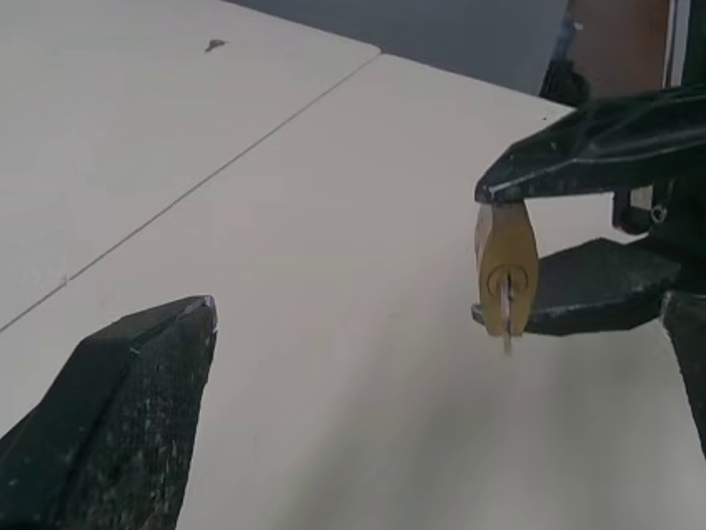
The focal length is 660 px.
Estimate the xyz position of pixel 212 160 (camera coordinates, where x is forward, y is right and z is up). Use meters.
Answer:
(0.389, -0.082, 0.061)

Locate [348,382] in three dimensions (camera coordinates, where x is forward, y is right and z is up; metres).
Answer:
(0.265, -0.001, -0.047)

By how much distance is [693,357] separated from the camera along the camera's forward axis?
91 millimetres

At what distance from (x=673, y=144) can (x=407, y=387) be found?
6.16 inches

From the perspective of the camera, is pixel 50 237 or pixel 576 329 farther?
pixel 50 237

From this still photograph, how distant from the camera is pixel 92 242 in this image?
0.32 metres

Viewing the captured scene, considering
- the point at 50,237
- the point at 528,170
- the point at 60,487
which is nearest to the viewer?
the point at 60,487

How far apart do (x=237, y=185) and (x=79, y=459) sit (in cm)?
31.8

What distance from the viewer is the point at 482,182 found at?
0.437 ft

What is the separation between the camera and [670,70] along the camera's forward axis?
7.16 inches

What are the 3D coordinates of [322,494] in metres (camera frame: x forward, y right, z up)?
(0.225, -0.010, -0.078)

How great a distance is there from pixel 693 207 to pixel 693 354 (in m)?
0.08

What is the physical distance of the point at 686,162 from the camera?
139mm

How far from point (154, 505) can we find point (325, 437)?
0.17 m

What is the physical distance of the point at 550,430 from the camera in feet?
0.84

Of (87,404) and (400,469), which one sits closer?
(87,404)

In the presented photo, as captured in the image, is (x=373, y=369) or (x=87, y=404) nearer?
(x=87, y=404)

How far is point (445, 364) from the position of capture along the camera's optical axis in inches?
10.95

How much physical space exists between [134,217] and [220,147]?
89mm

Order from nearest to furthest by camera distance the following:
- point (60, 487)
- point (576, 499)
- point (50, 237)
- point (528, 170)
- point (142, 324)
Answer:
point (60, 487) → point (142, 324) → point (528, 170) → point (576, 499) → point (50, 237)

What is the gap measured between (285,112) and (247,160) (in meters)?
0.08

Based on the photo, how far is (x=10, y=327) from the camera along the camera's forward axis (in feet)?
0.88

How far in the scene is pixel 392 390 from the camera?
0.26 metres
